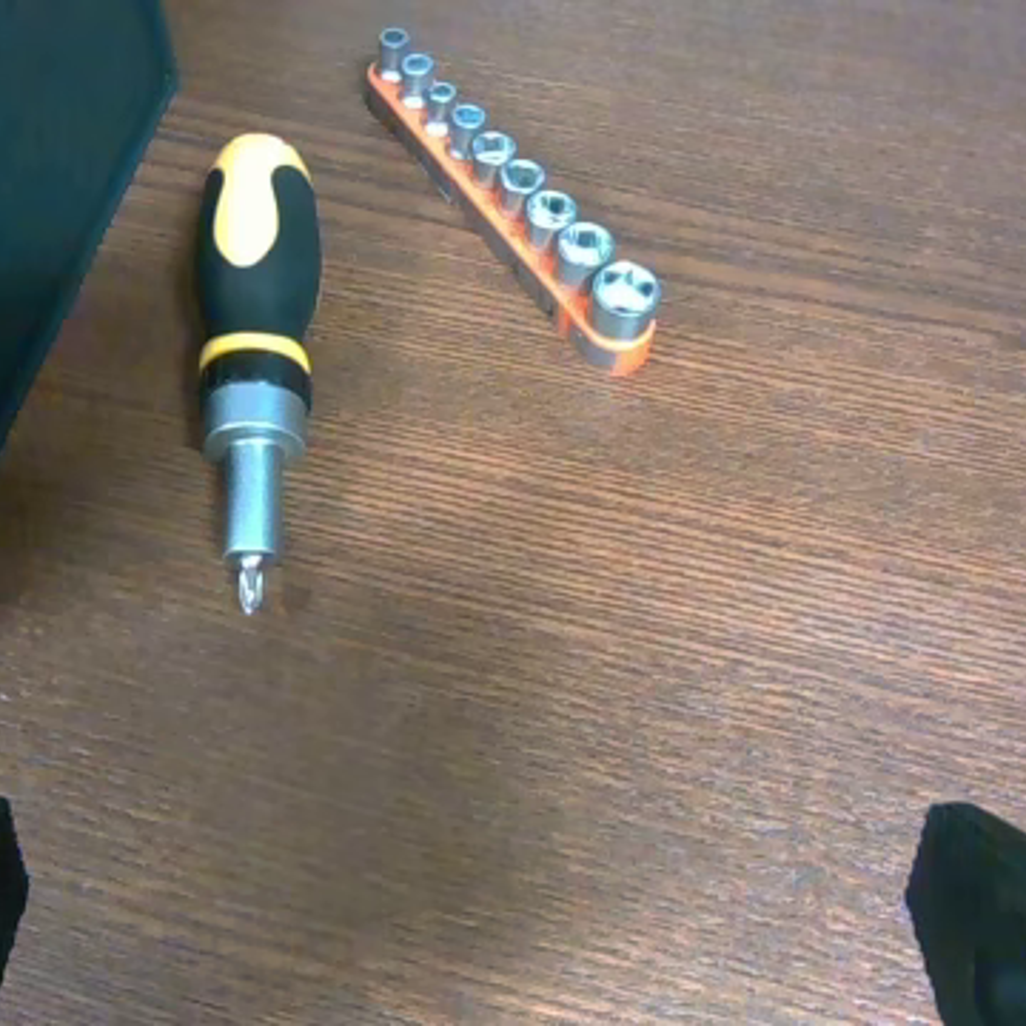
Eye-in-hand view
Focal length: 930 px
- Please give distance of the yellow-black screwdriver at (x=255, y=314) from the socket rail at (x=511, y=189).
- 8 centimetres.
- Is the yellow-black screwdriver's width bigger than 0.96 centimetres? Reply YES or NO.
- YES.
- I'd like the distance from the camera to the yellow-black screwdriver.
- 20 centimetres.
